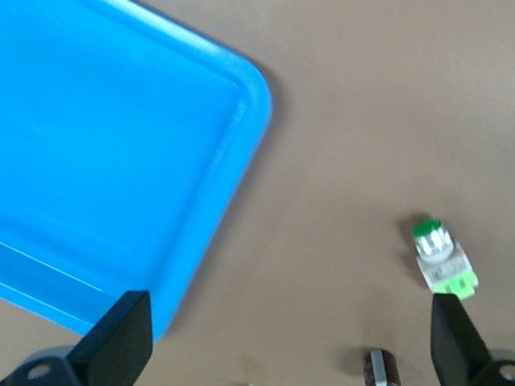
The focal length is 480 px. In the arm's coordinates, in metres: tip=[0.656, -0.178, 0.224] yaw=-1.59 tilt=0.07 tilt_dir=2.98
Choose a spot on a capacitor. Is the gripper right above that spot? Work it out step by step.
Capacitor: at (381, 374)
Where the gripper would land: (311, 172)
Offset right in the picture: about 0.054 m
Offset up in the picture: about -0.163 m
Picture right, in the arm's axes = (cos(yaw), sin(yaw)) = (cos(-1.59), sin(-1.59)) = (-0.019, -1.000)
Picture up, in the arm's axes = (-sin(yaw), cos(yaw)) = (1.000, -0.019)
Move = offset right * picture right + offset up * picture up = 0.054 * (-0.019, -1.000) + (-0.163) * (1.000, -0.019) = (-0.164, -0.051) m
New position = tip + move = (0.656, -0.178) + (-0.164, -0.051) = (0.492, -0.229) m
Distance to move = sqrt((-0.164)^2 + (-0.051)^2) = 0.172 m
Lined up (within 0.02 m)? 0.172 >= 0.02, so no
